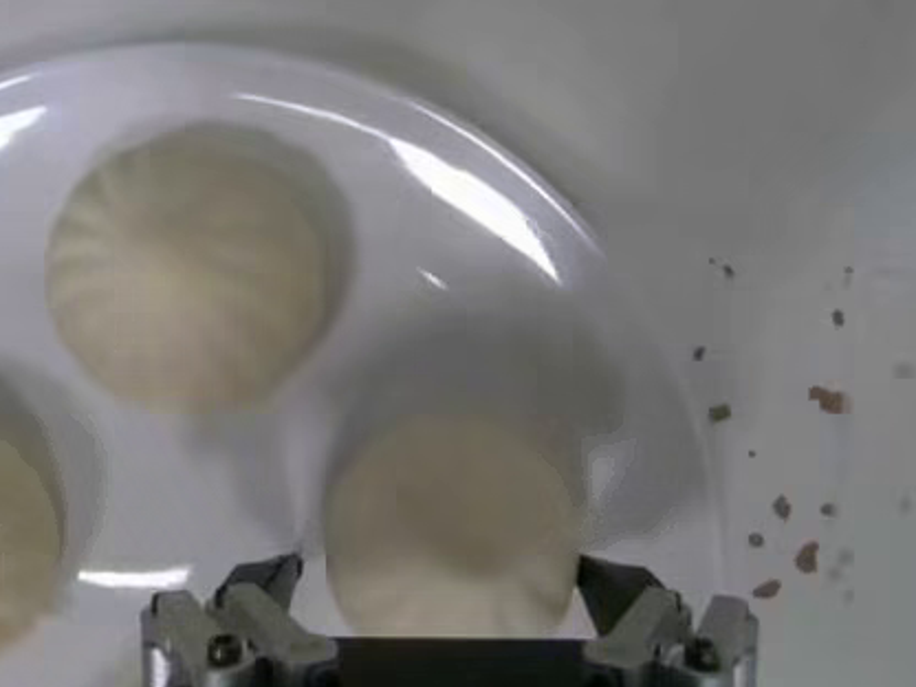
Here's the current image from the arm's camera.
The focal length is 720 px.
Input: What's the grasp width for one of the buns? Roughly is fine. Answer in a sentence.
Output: Side to side, the width of one of the buns is about 90 millimeters.
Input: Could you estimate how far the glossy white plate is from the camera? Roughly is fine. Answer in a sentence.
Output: The glossy white plate sits 223 millimeters from the camera.
